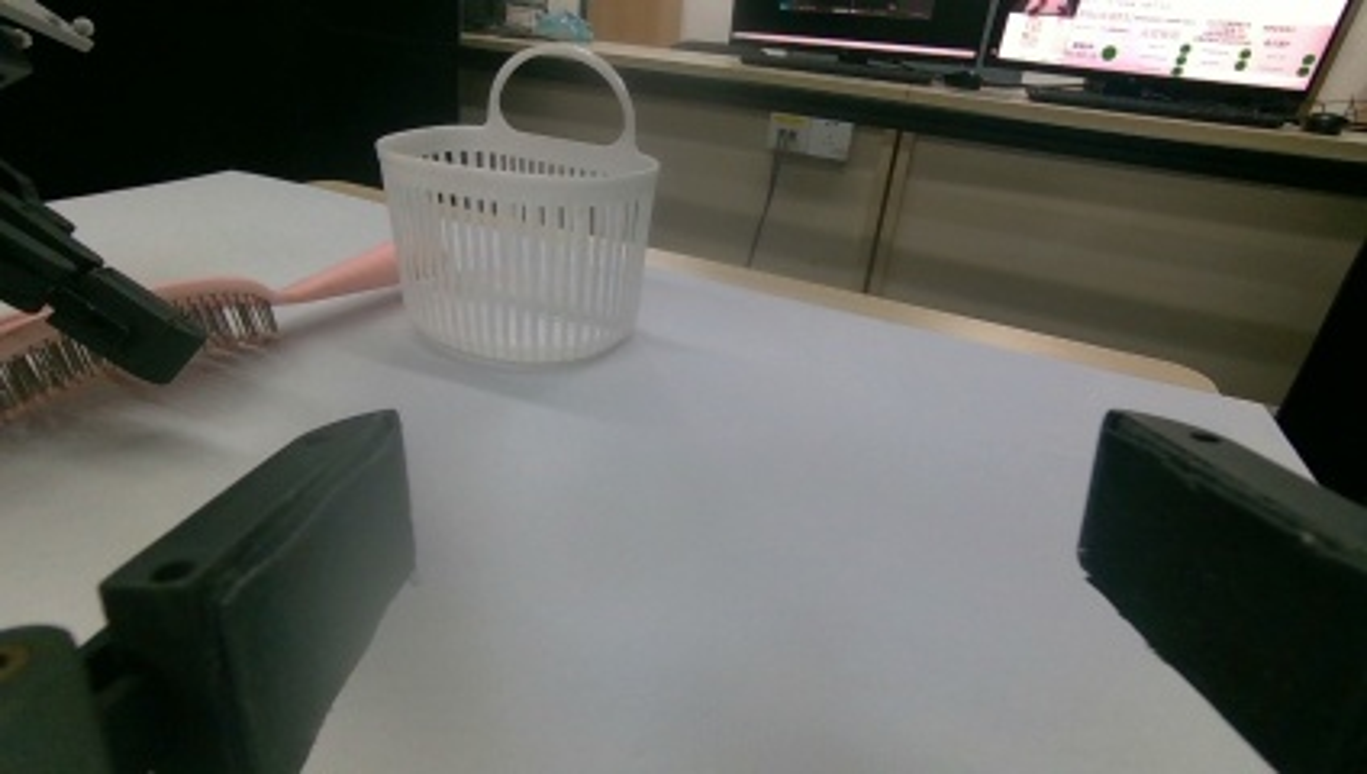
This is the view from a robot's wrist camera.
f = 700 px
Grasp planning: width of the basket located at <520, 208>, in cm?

12.4

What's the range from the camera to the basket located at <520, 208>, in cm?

30.0

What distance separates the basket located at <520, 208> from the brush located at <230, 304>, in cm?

14.5

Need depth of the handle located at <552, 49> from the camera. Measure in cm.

35.7

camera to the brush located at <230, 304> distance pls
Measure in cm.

31.9

